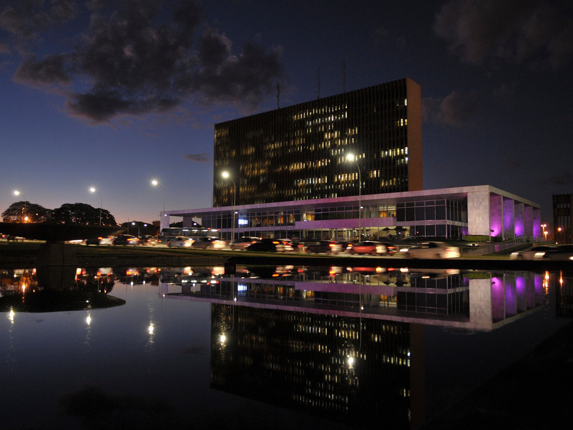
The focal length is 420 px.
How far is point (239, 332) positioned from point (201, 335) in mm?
659

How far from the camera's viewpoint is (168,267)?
25396 millimetres

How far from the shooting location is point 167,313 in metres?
9.44

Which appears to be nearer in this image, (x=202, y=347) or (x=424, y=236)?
(x=202, y=347)

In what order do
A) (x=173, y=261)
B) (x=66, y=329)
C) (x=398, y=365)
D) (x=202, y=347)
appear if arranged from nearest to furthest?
1. (x=398, y=365)
2. (x=202, y=347)
3. (x=66, y=329)
4. (x=173, y=261)

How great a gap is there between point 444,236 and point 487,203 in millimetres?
8983

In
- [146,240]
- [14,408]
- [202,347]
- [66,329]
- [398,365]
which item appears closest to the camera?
[14,408]

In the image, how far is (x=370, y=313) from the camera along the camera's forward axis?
9311mm

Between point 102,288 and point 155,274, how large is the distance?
249 inches

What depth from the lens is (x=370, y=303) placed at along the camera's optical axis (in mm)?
10814

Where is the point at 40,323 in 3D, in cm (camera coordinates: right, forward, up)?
(-471, 818, -208)

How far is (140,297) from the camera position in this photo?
39.4ft

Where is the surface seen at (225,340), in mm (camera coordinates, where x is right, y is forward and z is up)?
(-979, 6791, -2015)

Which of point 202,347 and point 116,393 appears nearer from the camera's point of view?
point 116,393

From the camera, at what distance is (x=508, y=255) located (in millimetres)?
49360

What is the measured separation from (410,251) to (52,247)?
26526 mm

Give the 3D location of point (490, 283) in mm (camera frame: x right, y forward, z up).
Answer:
(7849, 16236, -2629)

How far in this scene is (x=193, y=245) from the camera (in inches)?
2247

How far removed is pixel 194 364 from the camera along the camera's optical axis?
5497 mm

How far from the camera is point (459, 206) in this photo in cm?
7806

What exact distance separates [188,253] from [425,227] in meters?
52.2

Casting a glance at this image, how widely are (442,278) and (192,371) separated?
1551 centimetres

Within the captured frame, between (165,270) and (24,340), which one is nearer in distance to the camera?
(24,340)
